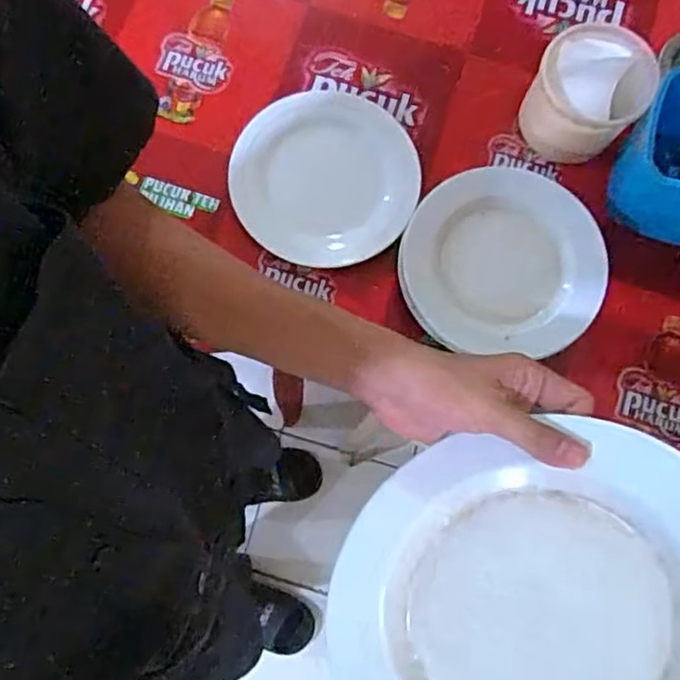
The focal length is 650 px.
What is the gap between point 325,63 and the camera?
837mm

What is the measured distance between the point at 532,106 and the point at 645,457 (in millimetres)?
524

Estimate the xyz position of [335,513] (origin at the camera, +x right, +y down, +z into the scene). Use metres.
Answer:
(-0.011, 0.372, 1.419)

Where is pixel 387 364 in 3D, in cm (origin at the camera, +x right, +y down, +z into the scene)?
(2.9, 1.6, 41.9)

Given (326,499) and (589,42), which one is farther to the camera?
(326,499)

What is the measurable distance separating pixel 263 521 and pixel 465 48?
101.0 cm

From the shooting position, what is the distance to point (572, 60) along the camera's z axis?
783 mm

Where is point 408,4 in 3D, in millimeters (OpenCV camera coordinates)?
(90, -448, 869)

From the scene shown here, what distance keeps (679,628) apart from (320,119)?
2.112 feet

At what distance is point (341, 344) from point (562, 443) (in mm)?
145

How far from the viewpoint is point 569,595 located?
36.4 cm

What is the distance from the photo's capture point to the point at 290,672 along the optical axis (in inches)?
53.68

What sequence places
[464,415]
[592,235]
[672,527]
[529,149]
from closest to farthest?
[672,527], [464,415], [592,235], [529,149]

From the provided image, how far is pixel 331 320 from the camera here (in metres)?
0.423

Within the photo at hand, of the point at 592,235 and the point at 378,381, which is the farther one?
the point at 592,235

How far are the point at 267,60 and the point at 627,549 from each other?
735mm

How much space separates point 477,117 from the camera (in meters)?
0.849

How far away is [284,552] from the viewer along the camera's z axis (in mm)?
1418

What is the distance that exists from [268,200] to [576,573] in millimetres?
526

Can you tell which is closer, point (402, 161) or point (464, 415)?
point (464, 415)

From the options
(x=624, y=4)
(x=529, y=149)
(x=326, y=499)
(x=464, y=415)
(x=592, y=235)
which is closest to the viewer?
(x=464, y=415)

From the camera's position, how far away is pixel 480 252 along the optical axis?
0.756m

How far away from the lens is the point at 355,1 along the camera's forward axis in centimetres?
86.5
